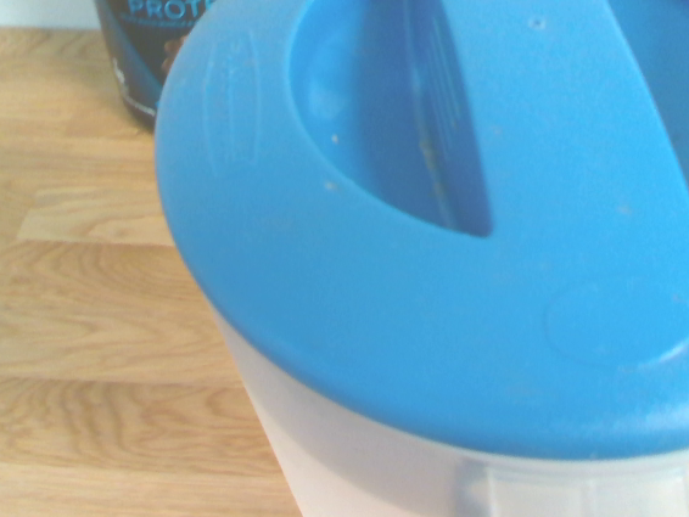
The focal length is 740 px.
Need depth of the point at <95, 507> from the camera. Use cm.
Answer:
Maybe 37 cm.
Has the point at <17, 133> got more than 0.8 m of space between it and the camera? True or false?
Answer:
false
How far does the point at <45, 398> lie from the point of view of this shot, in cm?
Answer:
Somewhere near 41 cm.
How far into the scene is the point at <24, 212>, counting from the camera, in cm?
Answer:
The camera is 50 cm from the point at <24, 212>.
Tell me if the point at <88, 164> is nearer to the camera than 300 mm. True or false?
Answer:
false
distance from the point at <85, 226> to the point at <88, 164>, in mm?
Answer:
Roughly 61 mm in a straight line.
